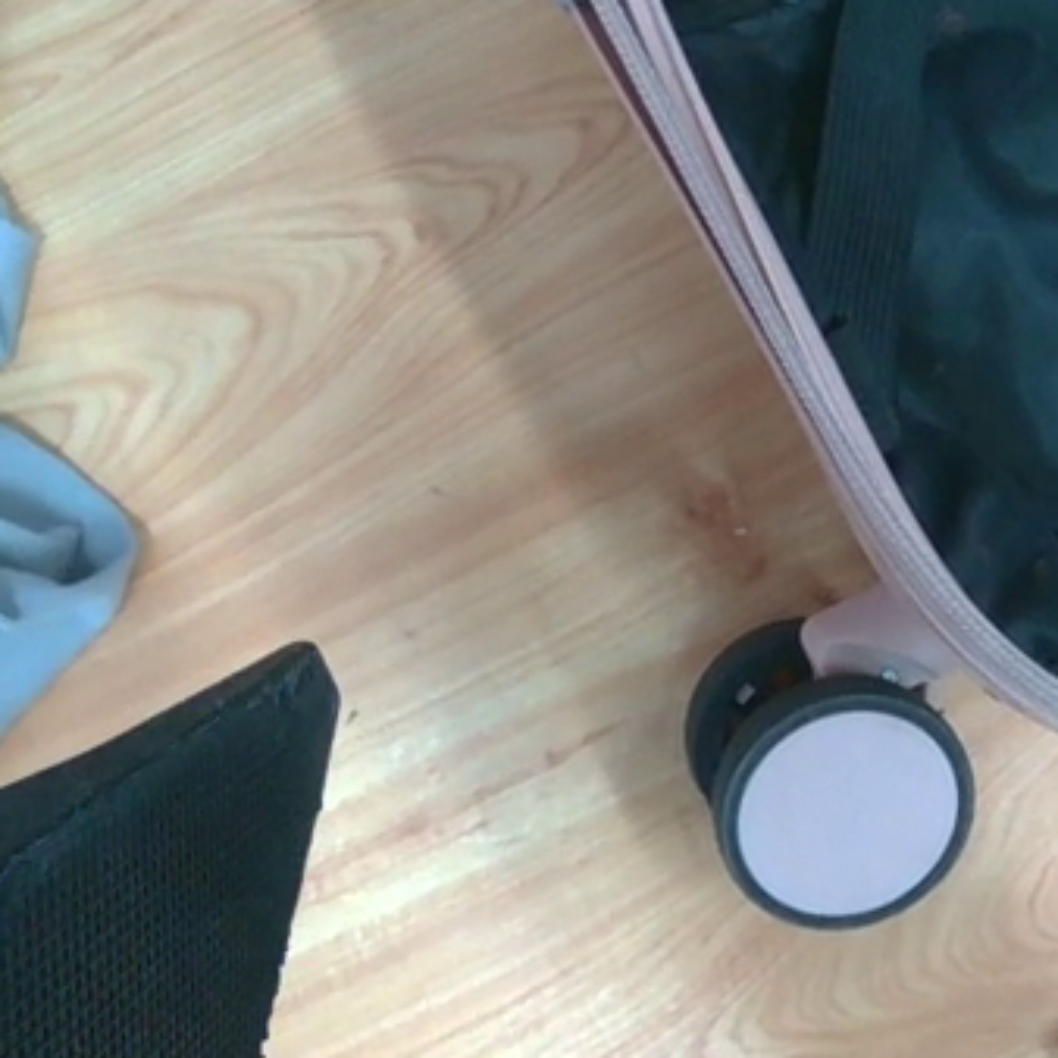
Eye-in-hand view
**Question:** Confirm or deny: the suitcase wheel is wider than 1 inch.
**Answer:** yes

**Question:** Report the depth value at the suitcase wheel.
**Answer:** 10.7 inches

